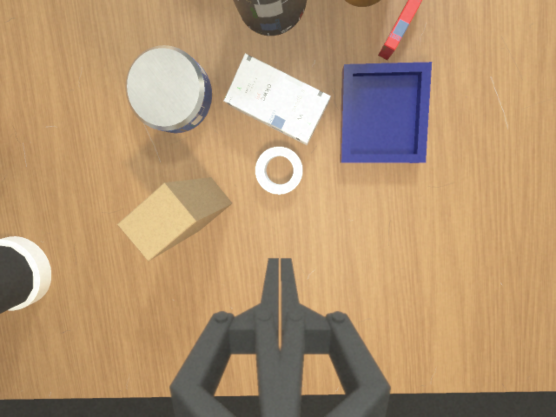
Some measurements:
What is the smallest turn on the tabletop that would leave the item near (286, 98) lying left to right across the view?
27 deg

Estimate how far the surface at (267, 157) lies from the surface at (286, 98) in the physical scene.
64 millimetres

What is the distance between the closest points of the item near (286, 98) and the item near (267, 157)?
13 millimetres

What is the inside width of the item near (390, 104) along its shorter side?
67 millimetres

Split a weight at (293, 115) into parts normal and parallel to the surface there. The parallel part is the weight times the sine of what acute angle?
0 deg

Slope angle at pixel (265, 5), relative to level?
90 deg

